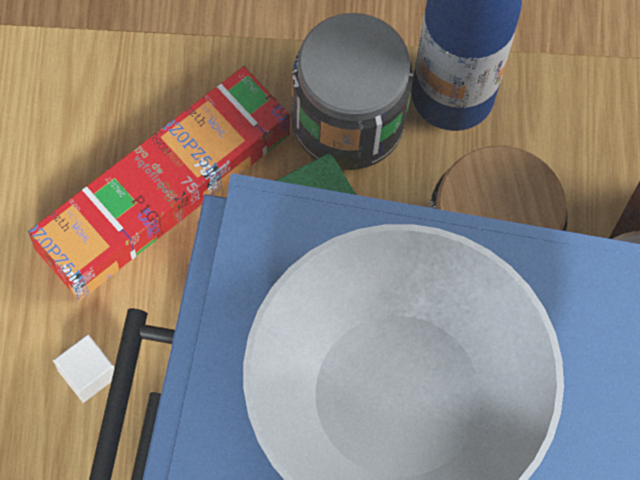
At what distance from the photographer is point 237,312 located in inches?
31.27

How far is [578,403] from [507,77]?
0.473m

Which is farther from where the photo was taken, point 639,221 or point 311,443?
point 639,221

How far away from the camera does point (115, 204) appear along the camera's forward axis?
1.136 m

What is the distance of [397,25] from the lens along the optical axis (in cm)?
203.3

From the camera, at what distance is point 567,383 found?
0.787m

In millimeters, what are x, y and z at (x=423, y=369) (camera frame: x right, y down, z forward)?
(48, 59, 783)

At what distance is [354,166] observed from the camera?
46.33 inches

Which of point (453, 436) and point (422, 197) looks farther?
point (422, 197)

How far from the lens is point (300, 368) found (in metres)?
0.775

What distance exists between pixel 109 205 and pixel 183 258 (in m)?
0.065

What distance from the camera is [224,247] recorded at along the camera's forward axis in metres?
0.805

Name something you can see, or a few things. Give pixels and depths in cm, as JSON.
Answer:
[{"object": "cube", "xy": [85, 368], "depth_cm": 110.6}, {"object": "bowl", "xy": [403, 362], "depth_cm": 78.4}]

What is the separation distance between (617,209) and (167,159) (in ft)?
1.027

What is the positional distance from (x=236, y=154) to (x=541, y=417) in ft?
1.481

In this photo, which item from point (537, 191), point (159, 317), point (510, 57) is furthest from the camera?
point (510, 57)

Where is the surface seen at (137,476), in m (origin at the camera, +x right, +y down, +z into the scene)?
(-0.109, 0.141, 1.018)

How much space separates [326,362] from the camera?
0.783 meters
